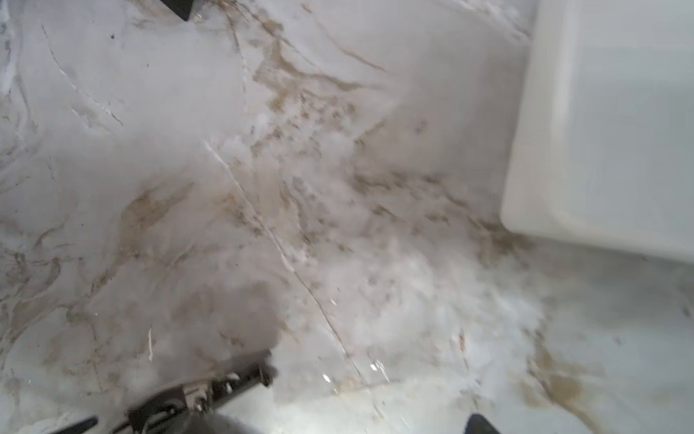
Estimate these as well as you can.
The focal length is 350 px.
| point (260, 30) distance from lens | 7.6 inches |
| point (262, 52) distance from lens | 7.5 inches |
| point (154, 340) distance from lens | 7.9 inches |
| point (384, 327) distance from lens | 6.5 inches |
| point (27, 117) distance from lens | 9.4 inches |
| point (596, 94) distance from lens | 5.8 inches |
